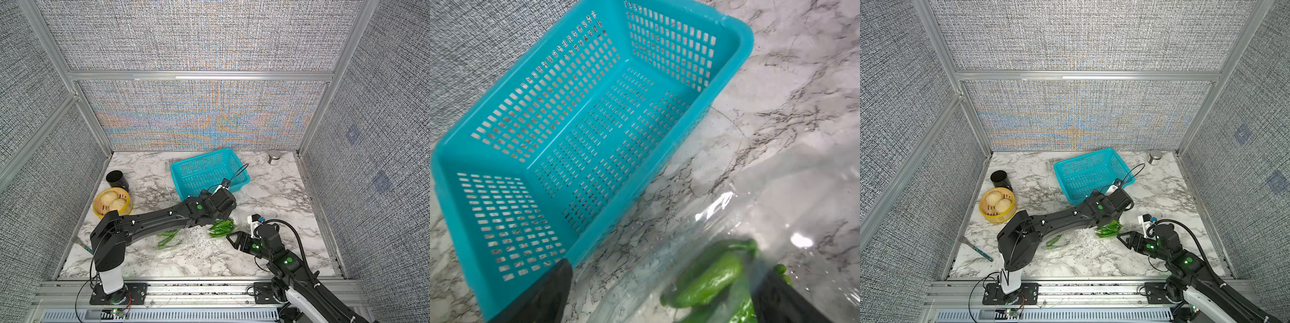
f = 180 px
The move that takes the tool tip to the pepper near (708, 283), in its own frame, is 0.054 m to the right, 0.097 m down and 0.052 m forward.
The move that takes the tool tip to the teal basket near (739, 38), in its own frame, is 0.082 m to the right, 0.108 m up and 0.145 m forward.
